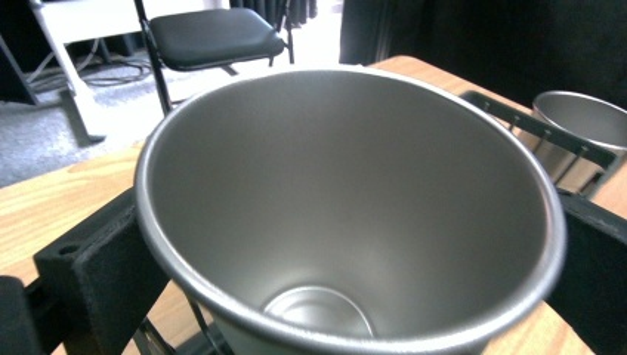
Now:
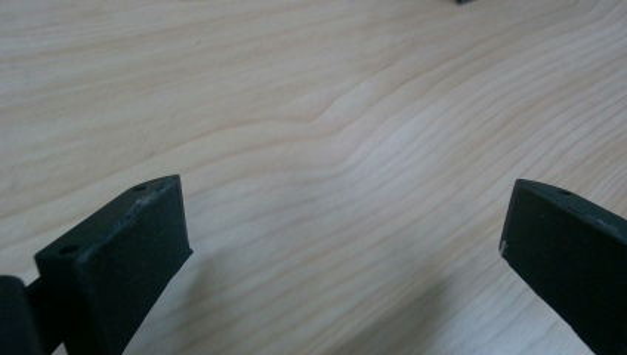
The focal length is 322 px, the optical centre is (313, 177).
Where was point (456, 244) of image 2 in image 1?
out of view
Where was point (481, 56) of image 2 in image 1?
out of view
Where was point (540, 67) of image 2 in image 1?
out of view
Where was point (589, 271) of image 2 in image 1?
on the gripper
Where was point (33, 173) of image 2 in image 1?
out of view
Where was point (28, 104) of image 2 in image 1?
out of view
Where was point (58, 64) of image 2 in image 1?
out of view
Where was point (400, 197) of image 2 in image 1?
out of view
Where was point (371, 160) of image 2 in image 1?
out of view
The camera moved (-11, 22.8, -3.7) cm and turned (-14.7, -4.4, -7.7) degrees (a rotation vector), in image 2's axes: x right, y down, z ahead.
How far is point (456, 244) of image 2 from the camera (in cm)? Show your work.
Same point in image 1: out of view, so can't triangulate
Depth by eye ≈ 11.9 cm
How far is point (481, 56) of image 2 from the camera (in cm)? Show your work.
Same point in image 1: out of view, so can't triangulate
Depth by eye ≈ 17.5 cm
